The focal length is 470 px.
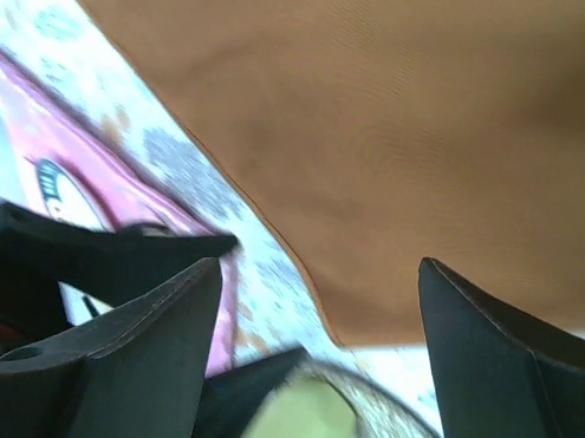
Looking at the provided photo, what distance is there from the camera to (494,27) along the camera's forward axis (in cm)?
17.2

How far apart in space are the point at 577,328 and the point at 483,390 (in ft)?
0.510

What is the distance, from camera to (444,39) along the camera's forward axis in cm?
18.8

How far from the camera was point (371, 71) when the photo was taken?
22.1 centimetres

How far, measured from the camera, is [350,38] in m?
0.220

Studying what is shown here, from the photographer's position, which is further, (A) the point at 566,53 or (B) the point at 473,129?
(B) the point at 473,129

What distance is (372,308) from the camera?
0.310 metres

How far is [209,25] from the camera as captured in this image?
0.944 ft

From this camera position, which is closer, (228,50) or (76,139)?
(228,50)

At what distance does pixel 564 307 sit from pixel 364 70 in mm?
147

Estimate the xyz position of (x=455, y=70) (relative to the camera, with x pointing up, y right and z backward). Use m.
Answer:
(0.063, 0.069, -0.191)

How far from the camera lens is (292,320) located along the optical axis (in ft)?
1.296

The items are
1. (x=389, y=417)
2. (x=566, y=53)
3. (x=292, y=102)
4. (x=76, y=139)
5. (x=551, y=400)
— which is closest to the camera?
(x=551, y=400)

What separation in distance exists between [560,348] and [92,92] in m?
0.466

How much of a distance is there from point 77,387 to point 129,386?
0.018m

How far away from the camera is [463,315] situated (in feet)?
0.327

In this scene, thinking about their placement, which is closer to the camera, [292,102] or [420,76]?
[420,76]

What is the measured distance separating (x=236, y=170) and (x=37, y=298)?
0.540 feet

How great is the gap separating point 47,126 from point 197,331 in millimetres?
500

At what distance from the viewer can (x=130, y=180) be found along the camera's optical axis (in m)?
0.434

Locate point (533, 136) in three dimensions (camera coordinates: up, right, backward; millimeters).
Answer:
(34, 98, -181)

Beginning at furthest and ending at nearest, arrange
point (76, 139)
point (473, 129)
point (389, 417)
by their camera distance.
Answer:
1. point (76, 139)
2. point (389, 417)
3. point (473, 129)

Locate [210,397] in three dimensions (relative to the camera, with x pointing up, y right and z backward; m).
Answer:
(-0.073, -0.033, -0.193)
